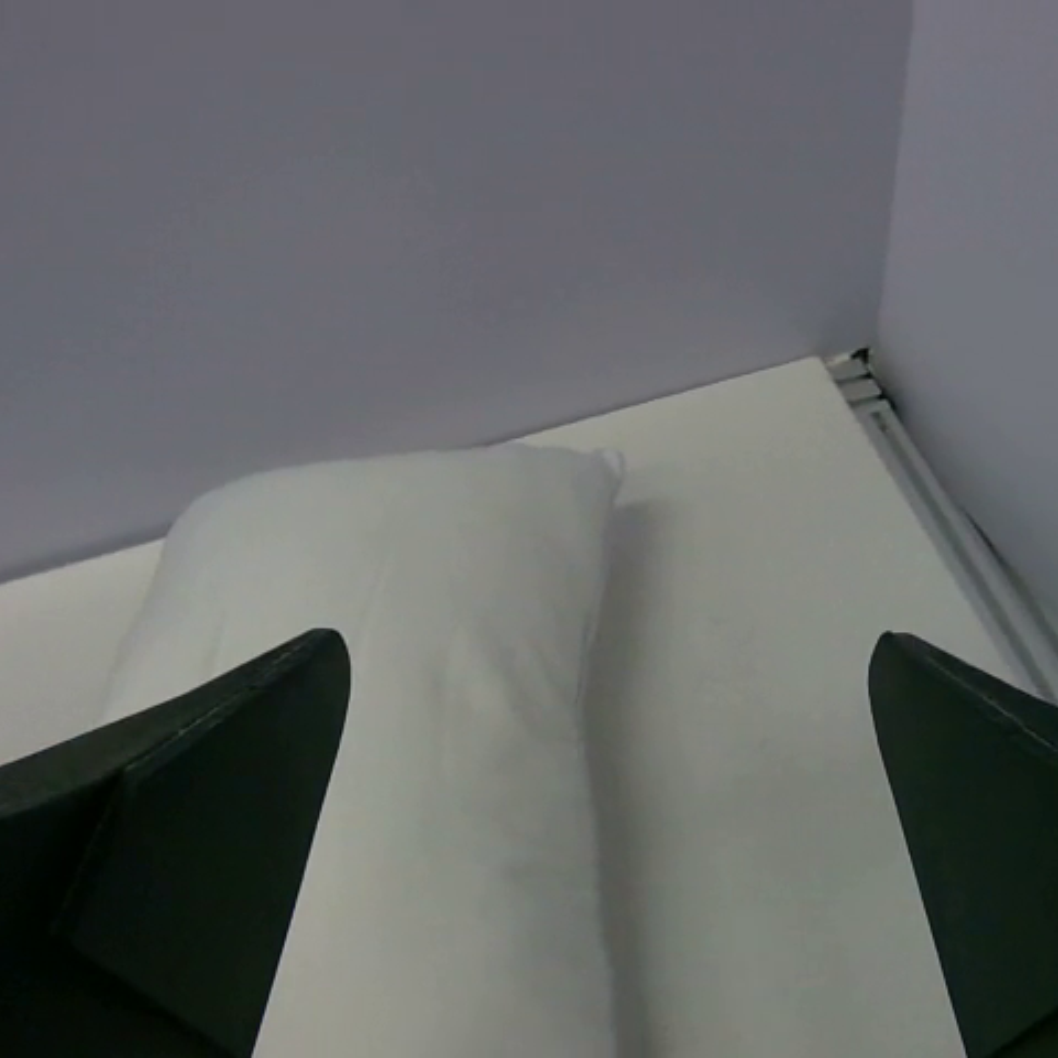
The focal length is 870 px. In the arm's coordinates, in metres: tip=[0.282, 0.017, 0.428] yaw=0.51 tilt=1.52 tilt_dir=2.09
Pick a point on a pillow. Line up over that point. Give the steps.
Pillow: at (393, 640)
Spot straight below the gripper: (732, 1033)
Offset right in the picture ≈ -0.152 m
Offset up in the picture ≈ 0.161 m
Picture right, in the arm's axes = (cos(yaw), sin(yaw)) = (cos(0.51), sin(0.51)) = (0.873, 0.488)
Picture up, in the arm's axes = (-sin(yaw), cos(yaw)) = (-0.488, 0.873)
Move = offset right · picture right + offset up · picture up = -0.152 · (0.873, 0.488) + 0.161 · (-0.488, 0.873) = (-0.211, 0.066) m
Goal = tip + move = (0.282, 0.017) + (-0.211, 0.066) = (0.071, 0.083) m
Distance to move = √((-0.211)² + 0.066²) = 0.221 m
Lined up before moving (within 0.02 m)? 0.221 ≥ 0.02, so no
